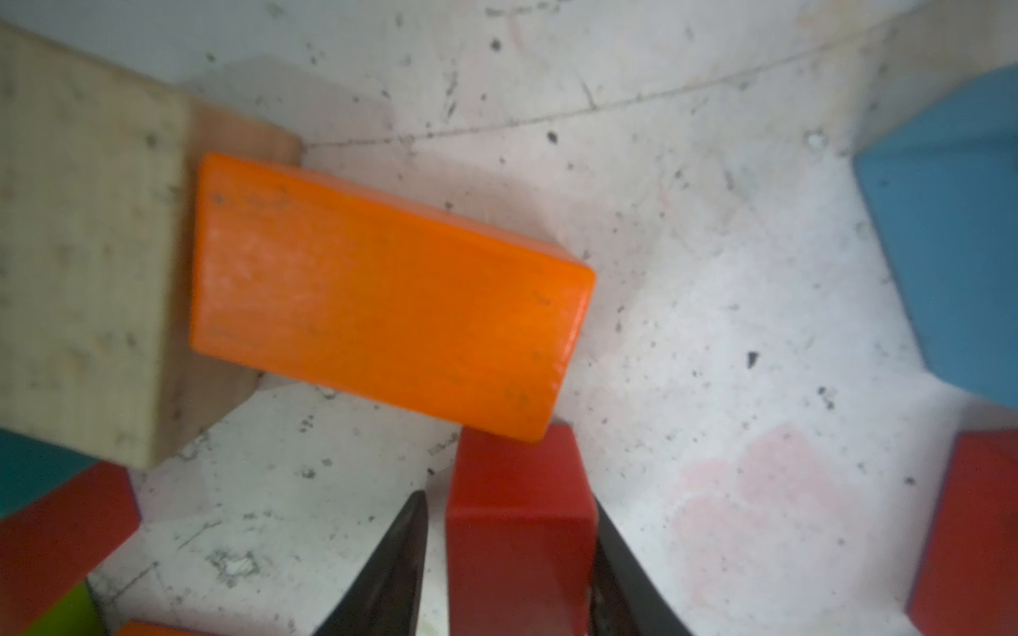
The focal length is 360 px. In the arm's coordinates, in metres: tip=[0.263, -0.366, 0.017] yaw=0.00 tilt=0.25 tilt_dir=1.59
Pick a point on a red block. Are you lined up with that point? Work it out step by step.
Red block: at (518, 528)
Where the gripper would land: (502, 512)
Error right in the image ≈ 0.003 m
Error up in the image ≈ 0.020 m, after correcting for the viewing angle (in raw pixels, the point is below the landing spot)
Image right, in the arm's axes = (cos(yaw), sin(yaw)) = (cos(0.00), sin(0.00)) = (1.000, 0.000)
Image up, in the arm's axes = (-sin(yaw), cos(yaw)) = (0.000, 1.000)
Move = error right × image right + error up × image up = 0.003 × (1.000, 0.000) + 0.020 × (0.000, 1.000) = (0.003, 0.020) m
New position = tip + move = (0.263, -0.366) + (0.003, 0.020) = (0.266, -0.346) m
Distance to move = √(0.003² + 0.020²) = 0.02022 m
Lined up (within 0.02 m)? 0.02022 ≥ 0.02, so no
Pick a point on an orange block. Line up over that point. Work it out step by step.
Orange block: at (385, 298)
Where the gripper would land: (502, 512)
Error right in the image ≈ -0.017 m
Error up in the image ≈ 0.060 m
Image right, in the arm's axes = (cos(yaw), sin(yaw)) = (cos(0.00), sin(0.00)) = (1.000, 0.000)
Image up, in the arm's axes = (-sin(yaw), cos(yaw)) = (0.000, 1.000)
Move = error right × image right + error up × image up = -0.017 × (1.000, 0.000) + 0.060 × (0.000, 1.000) = (-0.017, 0.060) m
New position = tip + move = (0.263, -0.366) + (-0.017, 0.060) = (0.246, -0.306) m
Distance to move = √((-0.017)² + 0.060²) = 0.062 m
Lined up to begin with (within 0.02 m)? 0.062 ≥ 0.02, so no
